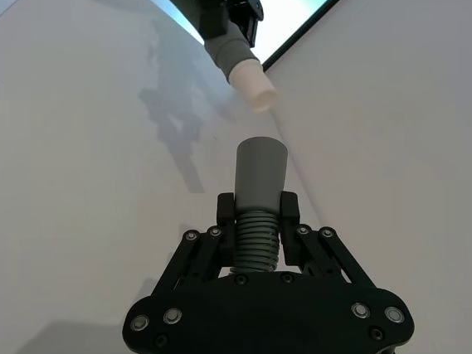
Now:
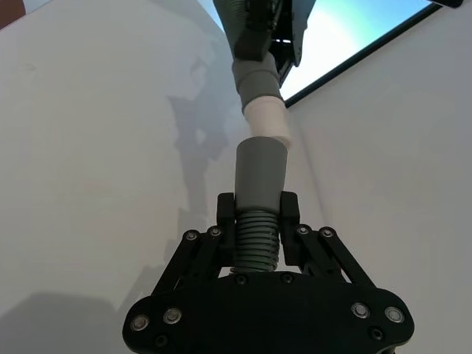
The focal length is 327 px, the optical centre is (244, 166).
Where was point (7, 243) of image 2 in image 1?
[9, 245]
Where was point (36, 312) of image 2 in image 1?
[49, 297]
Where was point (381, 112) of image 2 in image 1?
[337, 75]
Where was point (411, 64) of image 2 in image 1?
[357, 25]
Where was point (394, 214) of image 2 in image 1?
[362, 168]
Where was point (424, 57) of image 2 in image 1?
[367, 17]
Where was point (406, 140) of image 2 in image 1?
[363, 98]
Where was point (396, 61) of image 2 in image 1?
[343, 25]
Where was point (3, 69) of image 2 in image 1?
out of view
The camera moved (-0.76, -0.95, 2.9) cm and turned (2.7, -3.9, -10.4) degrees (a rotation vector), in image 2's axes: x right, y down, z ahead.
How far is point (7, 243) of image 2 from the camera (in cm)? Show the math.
In image 1: (9, 245)
Lens distortion: small
Without the rotation = (9, 245) rotated by (-2.7, 3.9, 10.4) degrees = (28, 217)
Disparity in y = 217 − 243 = -26 px
Pixels from centre = 217 − 166 = 51 px
Depth = (focal length × move down − pixels from centre × move ahead) / disparity = (327 × (-0.95) − 51 × 2.9) / (-26) = (-310.65 − 147.9) / (-26) = -458.55 / (-26) = 17.6 cm
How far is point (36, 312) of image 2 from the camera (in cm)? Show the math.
In image 1: (49, 297)
Lens distortion: small
Without the rotation = (49, 297) rotated by (-2.7, 3.9, 10.4) degrees = (54, 275)
Disparity in y = 275 − 312 = -37 px
Pixels from centre = 275 − 166 = 109 px
Depth = (focal length × move down − pixels from centre × move ahead) / disparity = (327 × (-0.95) − 109 × 2.9) / (-37) = (-310.65 − 316.1) / (-37) = -626.75 / (-37) = 16.9 cm
